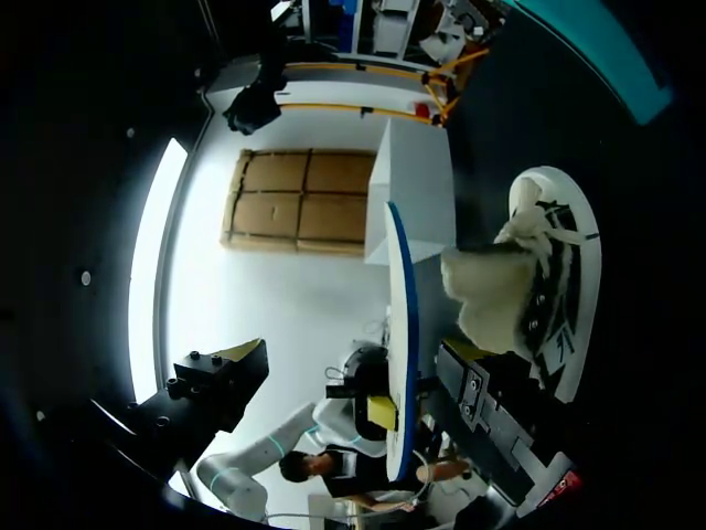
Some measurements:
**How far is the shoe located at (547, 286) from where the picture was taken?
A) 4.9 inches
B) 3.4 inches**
A)

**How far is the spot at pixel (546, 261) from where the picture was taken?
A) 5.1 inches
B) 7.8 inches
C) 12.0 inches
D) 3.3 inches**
A)

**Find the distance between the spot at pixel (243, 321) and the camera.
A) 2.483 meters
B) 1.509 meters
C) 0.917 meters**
B)

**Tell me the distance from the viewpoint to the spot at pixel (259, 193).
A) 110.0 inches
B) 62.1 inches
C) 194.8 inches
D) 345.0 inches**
B)

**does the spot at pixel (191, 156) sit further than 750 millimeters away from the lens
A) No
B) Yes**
B)

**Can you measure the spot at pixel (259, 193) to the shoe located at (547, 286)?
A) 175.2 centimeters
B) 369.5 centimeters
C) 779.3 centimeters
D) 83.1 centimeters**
A)

